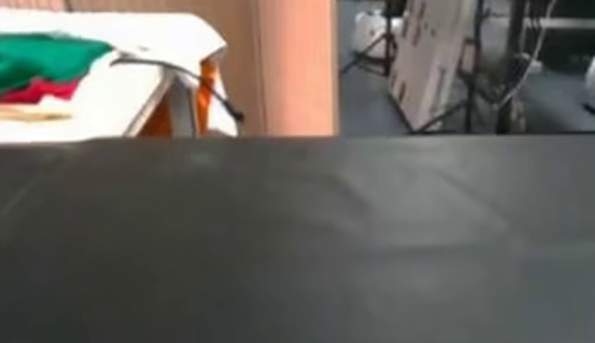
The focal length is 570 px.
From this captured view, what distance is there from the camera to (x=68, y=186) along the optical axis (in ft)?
1.553

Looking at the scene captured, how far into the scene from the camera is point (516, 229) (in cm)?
38.4

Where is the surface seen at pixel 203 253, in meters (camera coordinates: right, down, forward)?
(-0.060, 0.054, 0.379)

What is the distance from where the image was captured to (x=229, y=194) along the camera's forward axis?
448 millimetres

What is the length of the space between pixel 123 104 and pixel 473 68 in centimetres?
183.0

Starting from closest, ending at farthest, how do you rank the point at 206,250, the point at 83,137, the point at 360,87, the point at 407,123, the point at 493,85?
the point at 206,250 < the point at 83,137 < the point at 493,85 < the point at 407,123 < the point at 360,87

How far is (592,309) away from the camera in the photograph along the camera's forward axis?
0.996 feet

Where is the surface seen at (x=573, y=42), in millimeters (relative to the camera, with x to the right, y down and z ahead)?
(1848, -873, 3663)

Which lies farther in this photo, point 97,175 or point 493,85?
point 493,85

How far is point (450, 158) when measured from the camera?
0.490m

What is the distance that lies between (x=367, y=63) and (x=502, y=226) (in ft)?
11.171

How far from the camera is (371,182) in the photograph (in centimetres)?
45.6

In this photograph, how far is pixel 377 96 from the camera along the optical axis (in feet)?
10.402

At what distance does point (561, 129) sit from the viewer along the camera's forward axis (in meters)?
2.671

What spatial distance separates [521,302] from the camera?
31.4 cm

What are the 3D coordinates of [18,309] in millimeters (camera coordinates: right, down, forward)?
(-156, 78, 339)

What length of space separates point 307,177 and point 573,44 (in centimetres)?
379.1

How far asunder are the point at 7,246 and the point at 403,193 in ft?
0.903

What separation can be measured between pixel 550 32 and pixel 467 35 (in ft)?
5.565

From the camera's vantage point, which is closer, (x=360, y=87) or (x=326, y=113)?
(x=326, y=113)

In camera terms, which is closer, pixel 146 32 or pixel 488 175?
pixel 488 175

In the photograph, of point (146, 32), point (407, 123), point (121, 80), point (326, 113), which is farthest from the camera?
point (407, 123)

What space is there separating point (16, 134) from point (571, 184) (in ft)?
1.635
